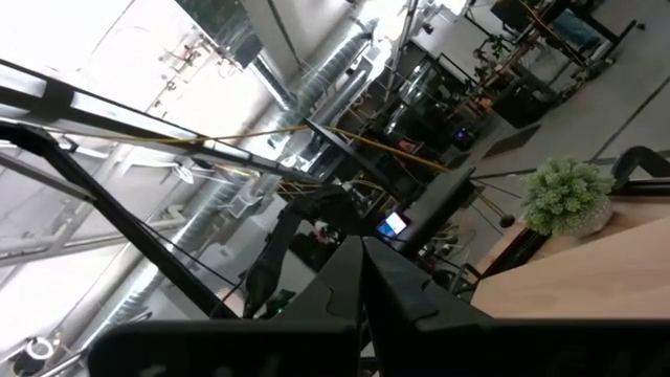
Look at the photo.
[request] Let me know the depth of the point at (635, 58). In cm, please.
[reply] Roughly 297.7 cm.
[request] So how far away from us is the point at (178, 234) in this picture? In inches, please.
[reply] Roughly 174.6 in.
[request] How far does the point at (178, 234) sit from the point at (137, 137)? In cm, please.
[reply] Roughly 272.9 cm.
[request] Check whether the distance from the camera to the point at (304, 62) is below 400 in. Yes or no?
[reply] Yes.
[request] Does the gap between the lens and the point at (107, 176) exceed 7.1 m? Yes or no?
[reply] No.
